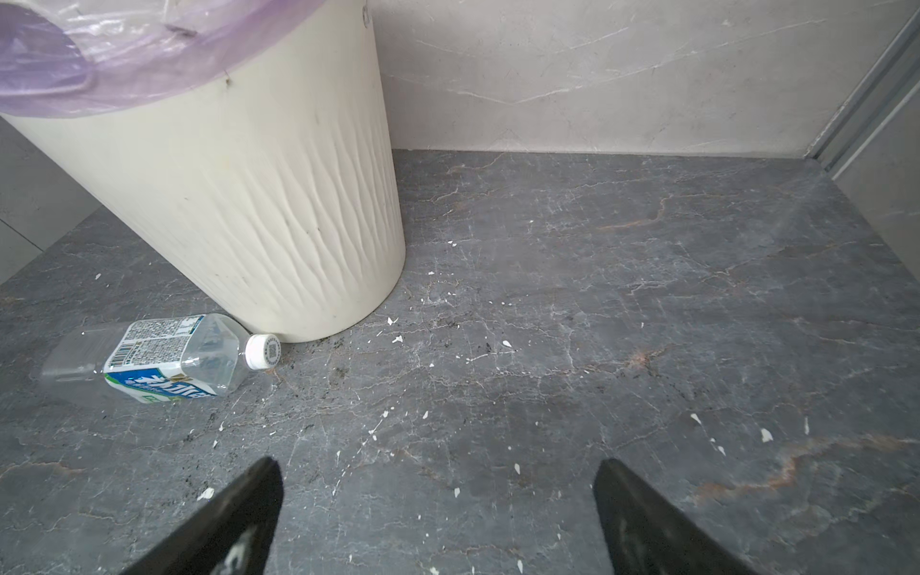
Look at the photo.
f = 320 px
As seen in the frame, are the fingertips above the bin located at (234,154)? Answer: No.
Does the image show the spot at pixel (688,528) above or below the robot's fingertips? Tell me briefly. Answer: In the image, the spot at pixel (688,528) is below the robot's fingertips.
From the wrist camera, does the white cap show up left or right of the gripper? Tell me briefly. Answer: From what I can see, left.
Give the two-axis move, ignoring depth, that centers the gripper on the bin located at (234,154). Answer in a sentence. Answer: Adjust 11.6 centimetres to the left and 6.7 centimetres up.
